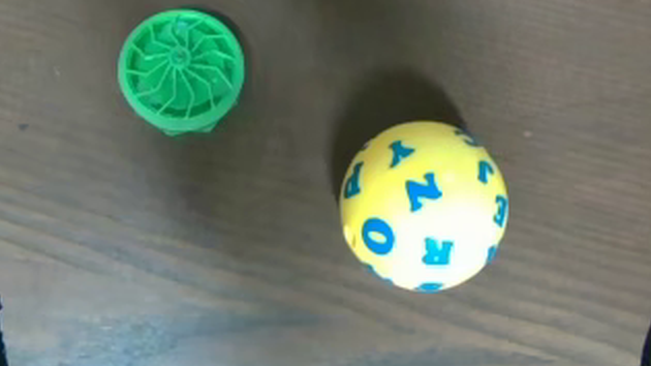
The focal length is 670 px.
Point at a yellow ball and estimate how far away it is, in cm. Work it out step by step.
Pixel: (422, 201)
Edge pixels: (365, 147), (482, 264)
Size in the image = √((482 - 365)² + (264 - 147)²) = 165 px
Actual size ≈ 6.1 cm
Distance = focal length × actual size / size in the image = 670 × 6.1 / 165 = 24.8 cm
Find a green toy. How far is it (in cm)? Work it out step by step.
Pixel: (182, 58)
Edge pixels: (138, 114), (226, 26)
Size in the image = √((226 - 138)² + (114 - 26)²) = 124 px
Actual size ≈ 5.1 cm
Distance = focal length × actual size / size in the image = 670 × 5.1 / 124 = 27.6 cm
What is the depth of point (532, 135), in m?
0.320
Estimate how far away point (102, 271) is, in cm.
27.8
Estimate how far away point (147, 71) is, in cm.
27.7
